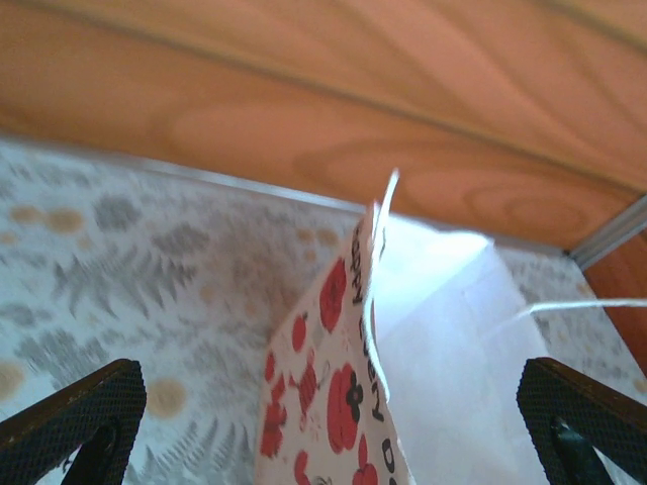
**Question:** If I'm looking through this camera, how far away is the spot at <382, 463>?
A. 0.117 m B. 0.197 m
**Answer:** B.

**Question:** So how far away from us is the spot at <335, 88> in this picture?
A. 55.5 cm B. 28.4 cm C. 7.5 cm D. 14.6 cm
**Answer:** A.

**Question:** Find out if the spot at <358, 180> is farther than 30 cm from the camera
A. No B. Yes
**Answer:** B.

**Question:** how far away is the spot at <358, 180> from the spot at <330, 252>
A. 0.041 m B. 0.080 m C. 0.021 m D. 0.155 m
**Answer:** D.

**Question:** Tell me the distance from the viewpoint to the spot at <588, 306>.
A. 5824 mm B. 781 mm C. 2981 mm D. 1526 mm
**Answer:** B.

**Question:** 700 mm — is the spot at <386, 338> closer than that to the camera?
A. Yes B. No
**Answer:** A.

